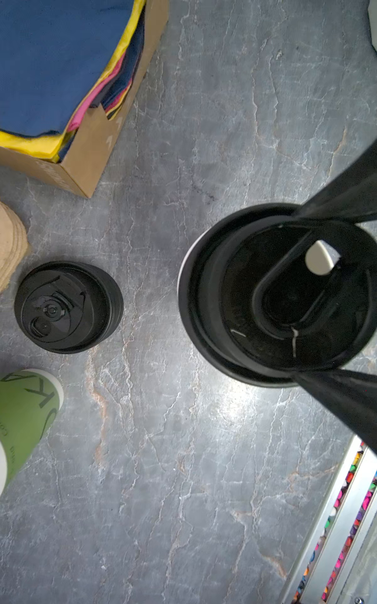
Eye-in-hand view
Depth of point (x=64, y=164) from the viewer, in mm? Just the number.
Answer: 167
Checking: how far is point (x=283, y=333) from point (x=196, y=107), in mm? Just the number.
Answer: 257
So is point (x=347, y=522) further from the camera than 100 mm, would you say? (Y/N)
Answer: Y.
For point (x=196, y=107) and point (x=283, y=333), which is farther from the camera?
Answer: point (x=196, y=107)
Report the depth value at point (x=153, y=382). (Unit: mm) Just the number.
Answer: 232
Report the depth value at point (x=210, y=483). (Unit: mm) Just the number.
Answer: 239
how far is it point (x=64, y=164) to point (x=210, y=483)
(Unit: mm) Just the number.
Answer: 343
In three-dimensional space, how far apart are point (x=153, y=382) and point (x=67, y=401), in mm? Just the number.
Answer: 89
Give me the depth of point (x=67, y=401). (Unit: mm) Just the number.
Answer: 229
